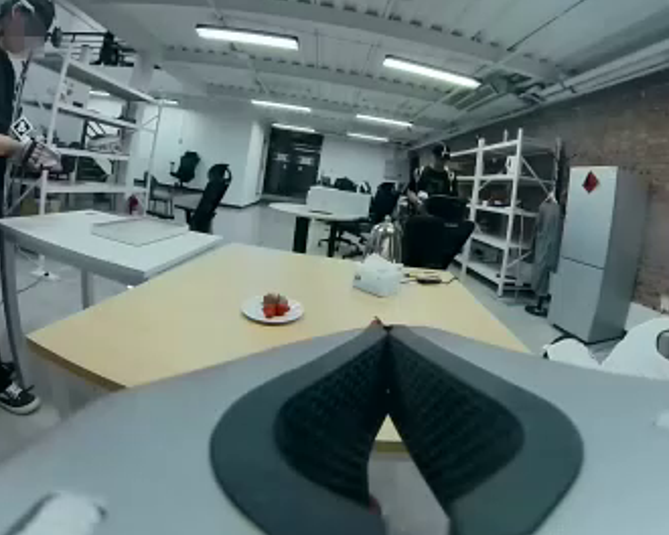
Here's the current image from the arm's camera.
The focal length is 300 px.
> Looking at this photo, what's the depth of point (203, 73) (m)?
4.496 m from the camera.
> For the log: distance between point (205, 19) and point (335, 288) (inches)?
Straight line: 152.9 in.
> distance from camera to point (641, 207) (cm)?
182.2 cm.
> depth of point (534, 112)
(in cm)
Close to 325.3 cm.
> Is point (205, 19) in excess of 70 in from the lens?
yes
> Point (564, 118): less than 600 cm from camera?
yes
